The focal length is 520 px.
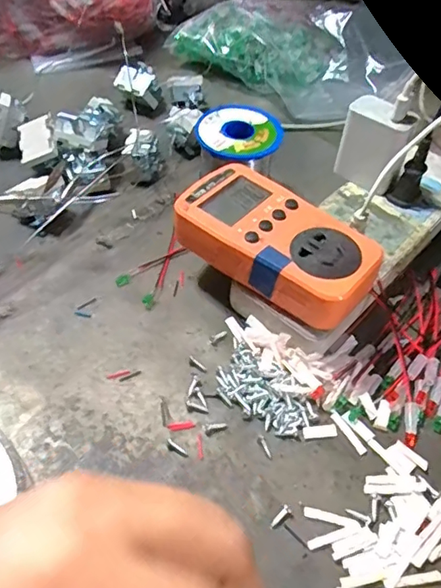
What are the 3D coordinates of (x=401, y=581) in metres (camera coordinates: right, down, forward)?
(0.090, 0.143, 0.260)

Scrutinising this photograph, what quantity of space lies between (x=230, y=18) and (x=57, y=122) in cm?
23.5

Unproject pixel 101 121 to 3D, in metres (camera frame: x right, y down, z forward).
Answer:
(-0.098, -0.142, 0.432)

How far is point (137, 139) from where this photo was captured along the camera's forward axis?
43.6 cm

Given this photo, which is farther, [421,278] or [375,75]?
[375,75]

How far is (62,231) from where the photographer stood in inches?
16.16

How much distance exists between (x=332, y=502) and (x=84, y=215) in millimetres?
280

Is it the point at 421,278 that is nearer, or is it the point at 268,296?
the point at 268,296

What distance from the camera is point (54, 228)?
40.7 centimetres

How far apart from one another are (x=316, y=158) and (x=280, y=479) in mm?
310

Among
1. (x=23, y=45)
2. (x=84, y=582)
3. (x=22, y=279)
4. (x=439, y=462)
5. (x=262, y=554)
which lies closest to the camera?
(x=84, y=582)

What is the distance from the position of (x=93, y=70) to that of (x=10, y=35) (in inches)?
3.75

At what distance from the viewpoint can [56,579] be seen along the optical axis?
0.12 metres

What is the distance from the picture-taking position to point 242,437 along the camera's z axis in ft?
1.01

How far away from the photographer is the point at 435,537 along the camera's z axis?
0.27 m

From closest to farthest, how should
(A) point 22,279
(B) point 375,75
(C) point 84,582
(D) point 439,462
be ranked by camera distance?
(C) point 84,582 → (D) point 439,462 → (A) point 22,279 → (B) point 375,75

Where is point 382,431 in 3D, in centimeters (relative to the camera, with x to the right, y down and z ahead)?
(9.6, 8.2, 31.3)

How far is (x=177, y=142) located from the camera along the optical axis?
0.46 meters

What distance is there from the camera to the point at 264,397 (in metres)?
0.32

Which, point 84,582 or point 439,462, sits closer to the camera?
point 84,582

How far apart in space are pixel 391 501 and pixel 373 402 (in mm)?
60

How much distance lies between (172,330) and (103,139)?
18.7cm

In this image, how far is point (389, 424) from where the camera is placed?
0.32 m
